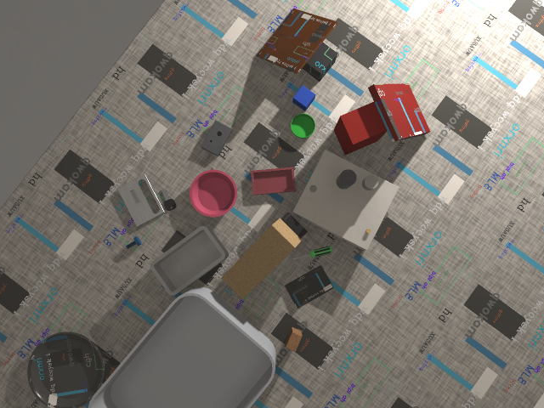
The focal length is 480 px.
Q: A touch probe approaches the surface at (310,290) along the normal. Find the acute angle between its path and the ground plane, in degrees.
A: 90°.
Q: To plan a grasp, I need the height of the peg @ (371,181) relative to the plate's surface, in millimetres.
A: 30 millimetres.
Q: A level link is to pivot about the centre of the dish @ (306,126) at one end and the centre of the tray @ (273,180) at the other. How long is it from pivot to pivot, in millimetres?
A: 128 millimetres.
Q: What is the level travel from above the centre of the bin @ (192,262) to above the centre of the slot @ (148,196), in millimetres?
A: 156 millimetres.
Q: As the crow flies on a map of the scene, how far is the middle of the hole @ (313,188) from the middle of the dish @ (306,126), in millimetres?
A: 135 millimetres.
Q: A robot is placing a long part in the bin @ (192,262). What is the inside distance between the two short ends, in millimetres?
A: 119 millimetres.
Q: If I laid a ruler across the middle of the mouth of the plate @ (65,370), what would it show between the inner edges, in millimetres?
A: 146 millimetres.
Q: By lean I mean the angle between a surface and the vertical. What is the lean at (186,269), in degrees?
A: 90°.
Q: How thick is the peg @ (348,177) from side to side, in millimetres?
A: 31 millimetres.
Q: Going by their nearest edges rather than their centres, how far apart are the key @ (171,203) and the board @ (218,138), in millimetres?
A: 114 millimetres.
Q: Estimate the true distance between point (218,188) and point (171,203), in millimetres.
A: 102 millimetres.
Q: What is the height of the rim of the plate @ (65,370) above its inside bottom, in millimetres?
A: 13 millimetres.
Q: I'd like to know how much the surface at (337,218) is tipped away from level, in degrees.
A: 0°.
